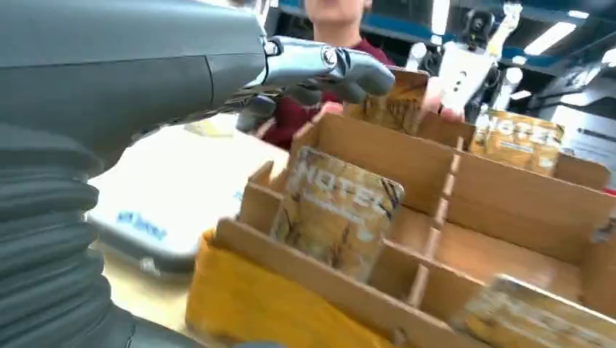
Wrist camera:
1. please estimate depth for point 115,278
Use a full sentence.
Point 115,278 has a depth from the camera of 179 mm.
